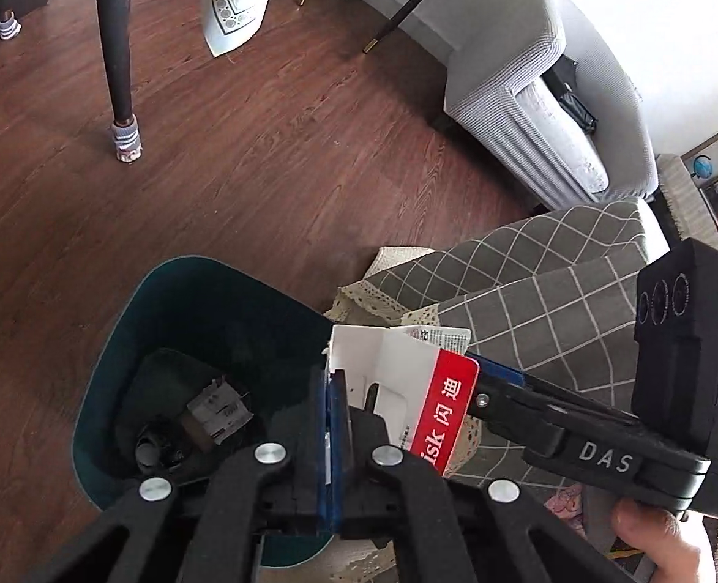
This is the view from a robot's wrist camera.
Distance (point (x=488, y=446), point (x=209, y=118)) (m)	0.740
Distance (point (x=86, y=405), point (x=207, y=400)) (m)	0.305
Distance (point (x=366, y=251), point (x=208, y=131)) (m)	0.410
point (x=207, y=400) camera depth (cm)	49.3
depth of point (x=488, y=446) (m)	0.297
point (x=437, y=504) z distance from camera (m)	0.065
